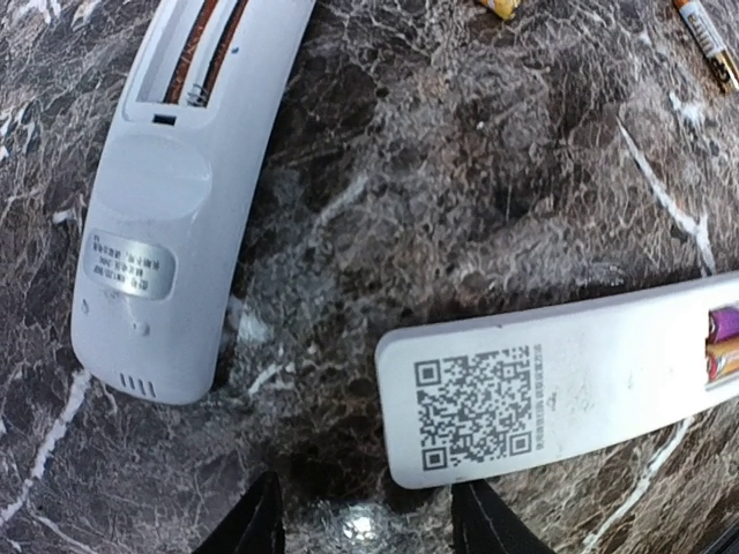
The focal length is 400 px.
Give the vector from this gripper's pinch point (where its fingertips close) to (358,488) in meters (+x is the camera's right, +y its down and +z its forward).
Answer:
(-0.003, 0.006, 0.009)

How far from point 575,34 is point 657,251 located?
0.239ft

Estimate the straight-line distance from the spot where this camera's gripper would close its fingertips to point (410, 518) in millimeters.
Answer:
23

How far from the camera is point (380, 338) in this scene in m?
0.10

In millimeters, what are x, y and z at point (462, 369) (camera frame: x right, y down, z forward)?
(23, 20, 85)

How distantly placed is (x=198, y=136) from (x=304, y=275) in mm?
43

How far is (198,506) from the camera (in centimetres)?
10.4

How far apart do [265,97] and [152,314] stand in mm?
58

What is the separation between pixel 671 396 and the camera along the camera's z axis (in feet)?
0.25

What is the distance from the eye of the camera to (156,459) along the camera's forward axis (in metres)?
0.10

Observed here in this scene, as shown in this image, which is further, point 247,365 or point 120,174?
point 247,365

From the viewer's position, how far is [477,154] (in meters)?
0.10

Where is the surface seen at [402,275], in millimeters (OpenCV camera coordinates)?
(11, -1, 100)

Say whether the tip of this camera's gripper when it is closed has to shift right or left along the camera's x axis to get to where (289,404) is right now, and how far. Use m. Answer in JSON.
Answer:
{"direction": "left", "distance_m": 0.021}

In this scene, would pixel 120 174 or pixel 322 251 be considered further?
pixel 322 251

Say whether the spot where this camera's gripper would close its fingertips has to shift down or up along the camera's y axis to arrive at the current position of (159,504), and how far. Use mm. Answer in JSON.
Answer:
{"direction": "down", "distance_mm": 20}

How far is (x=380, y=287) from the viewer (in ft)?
0.33

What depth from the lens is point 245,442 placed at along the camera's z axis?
10.3 cm

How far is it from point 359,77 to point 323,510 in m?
0.12

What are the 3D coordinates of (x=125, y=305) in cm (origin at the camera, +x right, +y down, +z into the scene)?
(-5.4, 0.6, 8.1)

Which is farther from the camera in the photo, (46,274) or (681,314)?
(46,274)

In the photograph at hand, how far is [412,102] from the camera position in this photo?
9.9 cm

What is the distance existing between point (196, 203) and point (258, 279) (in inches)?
1.08

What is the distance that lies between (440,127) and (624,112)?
62 millimetres

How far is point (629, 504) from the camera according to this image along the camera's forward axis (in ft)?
0.33
